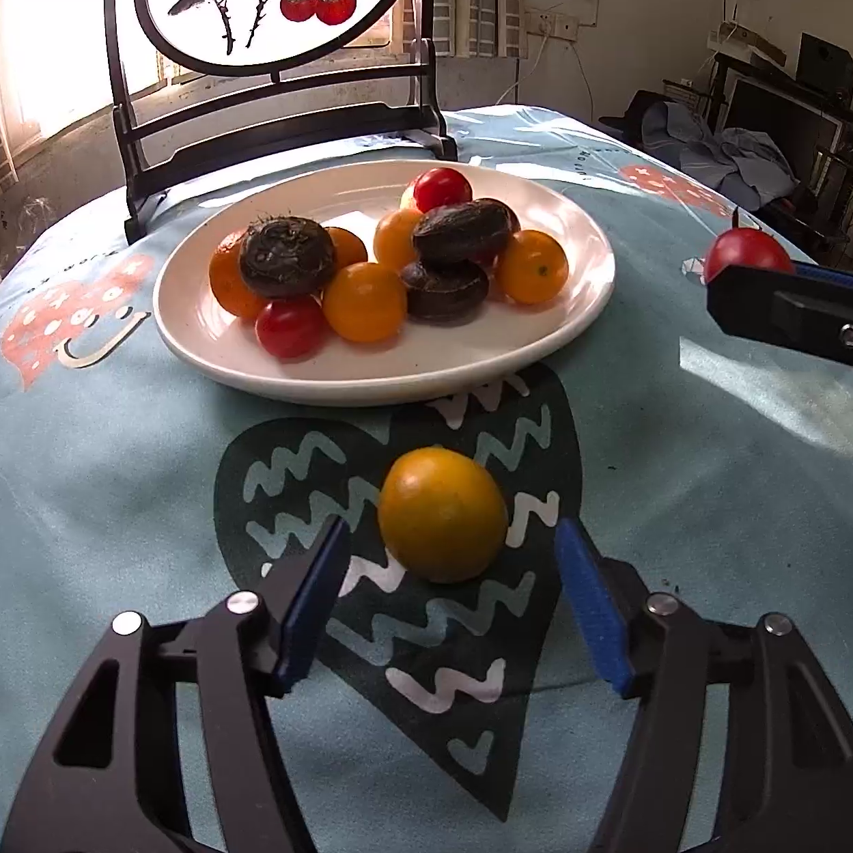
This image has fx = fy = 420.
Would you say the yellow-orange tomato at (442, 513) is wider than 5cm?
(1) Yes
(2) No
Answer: (2) No
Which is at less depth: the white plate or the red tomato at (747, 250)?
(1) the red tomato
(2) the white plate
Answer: (1) the red tomato
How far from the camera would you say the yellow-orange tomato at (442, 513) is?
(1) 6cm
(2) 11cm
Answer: (2) 11cm
